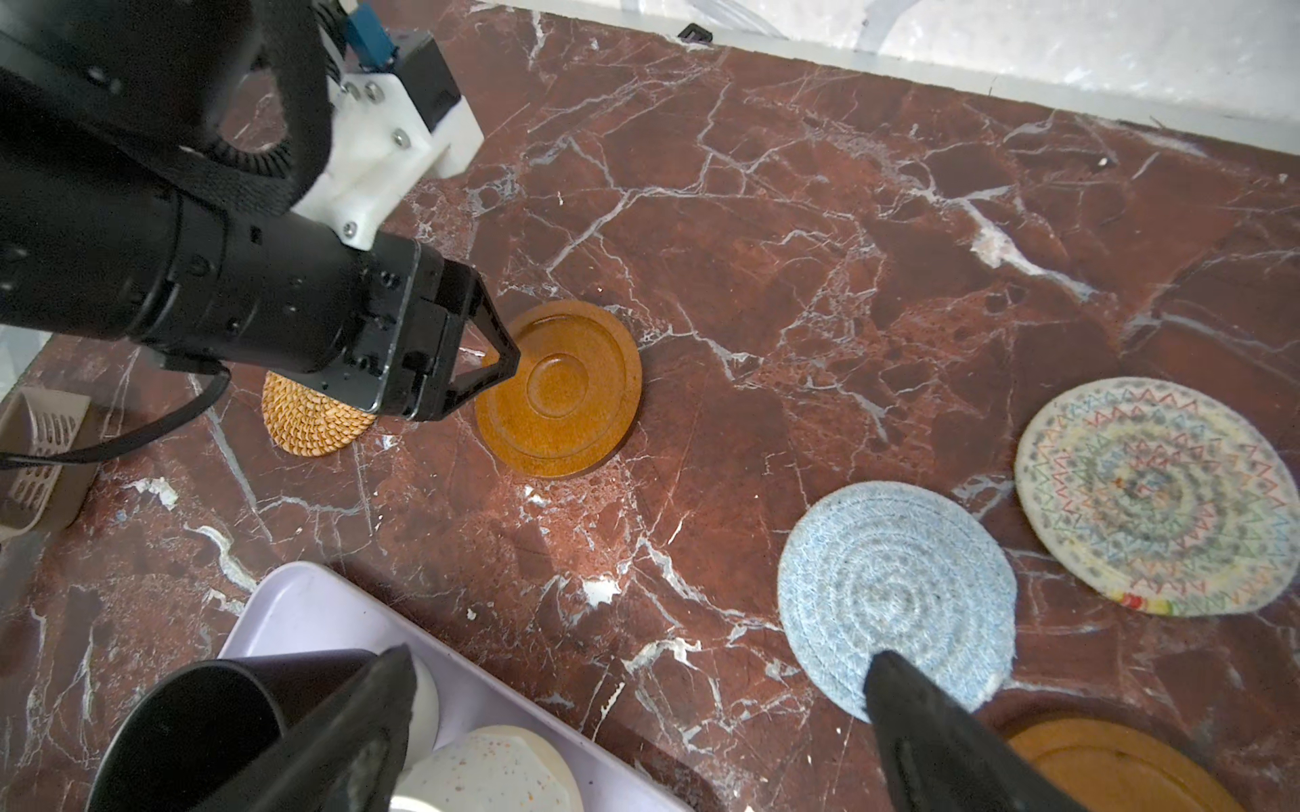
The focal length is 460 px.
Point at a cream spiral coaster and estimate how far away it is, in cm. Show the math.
Pixel: (1153, 492)
Opposite edges: (1157, 379), (1157, 614)
Size in the image = 614 − 379 = 235 px
Physical size ≈ 10.4 cm
Distance = focal length × physical size ÷ size in the image = 460 × 10.4 ÷ 235 = 20.4 cm
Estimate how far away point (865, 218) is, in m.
0.288
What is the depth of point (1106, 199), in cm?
26.2
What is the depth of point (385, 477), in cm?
30.4
